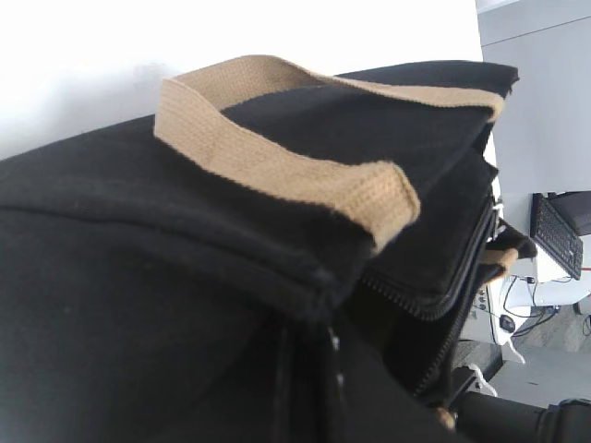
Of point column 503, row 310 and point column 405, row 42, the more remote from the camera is point column 503, row 310.
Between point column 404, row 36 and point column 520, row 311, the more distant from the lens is point column 520, row 311.
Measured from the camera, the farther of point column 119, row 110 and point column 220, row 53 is point column 220, row 53.
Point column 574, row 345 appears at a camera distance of 148.1 in.
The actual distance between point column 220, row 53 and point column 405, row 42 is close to 9.9 in.
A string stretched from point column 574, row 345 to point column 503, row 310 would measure 89.3 in.
